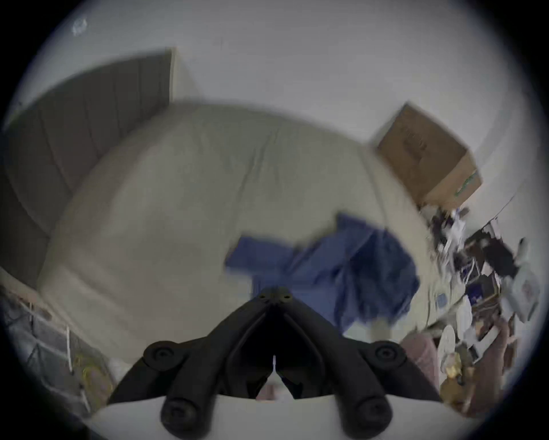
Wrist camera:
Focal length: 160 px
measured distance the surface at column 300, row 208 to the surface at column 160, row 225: 31.6 cm
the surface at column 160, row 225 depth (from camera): 27.3 cm
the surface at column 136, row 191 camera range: 29.4 cm
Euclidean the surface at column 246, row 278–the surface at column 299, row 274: 9.8 cm
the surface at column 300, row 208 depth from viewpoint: 39.1 cm
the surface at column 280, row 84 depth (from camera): 71.7 cm
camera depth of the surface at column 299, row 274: 29.4 cm
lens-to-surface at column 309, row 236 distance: 35.3 cm
